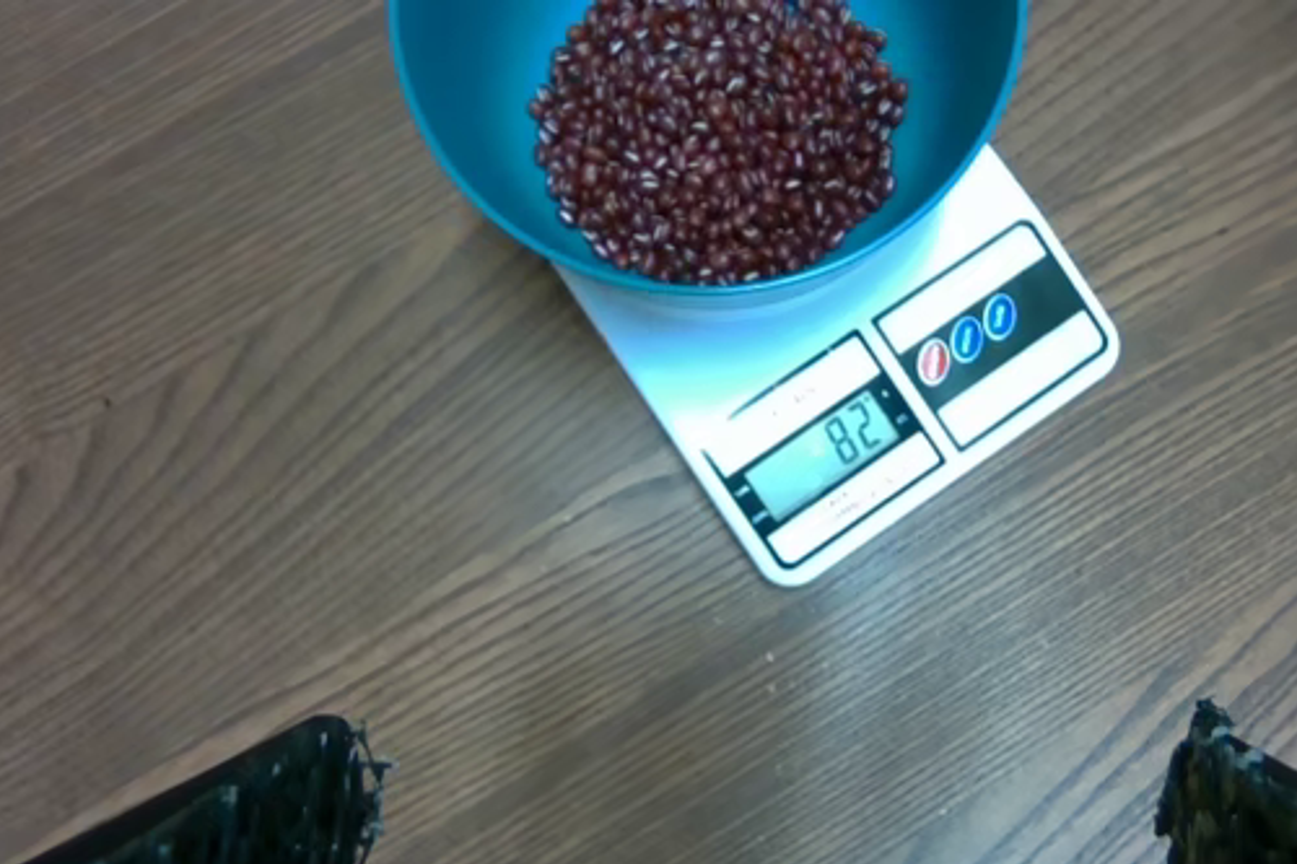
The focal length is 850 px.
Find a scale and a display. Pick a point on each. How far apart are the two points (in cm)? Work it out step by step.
Scale: at (839, 387), depth ≈ 29.0 cm
Display: at (852, 437), depth ≈ 29.0 cm
Difference in the image plane ≈ 1.7 cm
Depth difference = 29.0 - 29.0 = 0.0 cm
Total distance = sqrt(difference in the image plane^2 + depth difference^2) = sqrt(1.7^2 + 0.0^2) = 1.7 cm
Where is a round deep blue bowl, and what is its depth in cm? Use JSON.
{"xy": [470, 42], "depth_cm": 24.9}
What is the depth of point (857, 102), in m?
0.275
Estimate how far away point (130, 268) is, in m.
0.313
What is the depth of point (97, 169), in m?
0.318
